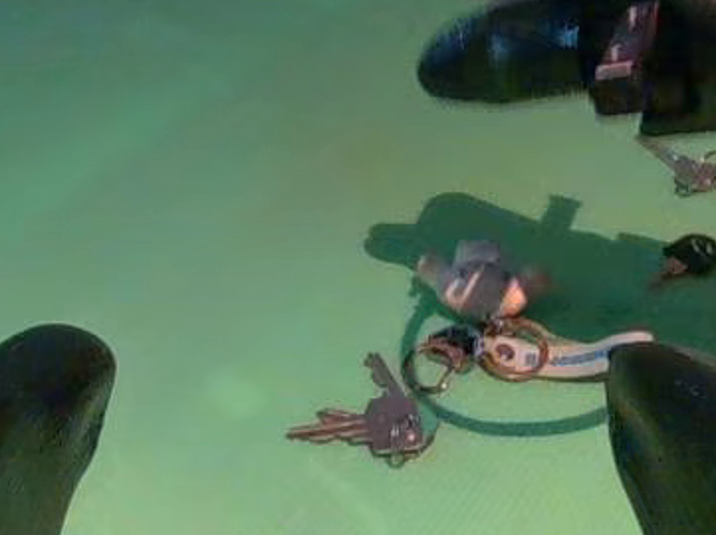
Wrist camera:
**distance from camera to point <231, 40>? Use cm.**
Close to 49 centimeters.

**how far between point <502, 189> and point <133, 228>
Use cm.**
Somewhere around 17 centimeters.

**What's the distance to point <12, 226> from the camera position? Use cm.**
Point <12, 226> sits about 36 centimeters away.

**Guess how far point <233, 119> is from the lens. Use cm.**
Point <233, 119> sits about 42 centimeters away.

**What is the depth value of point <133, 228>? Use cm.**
Roughly 36 centimeters from the viewpoint.

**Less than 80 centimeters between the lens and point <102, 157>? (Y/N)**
Y

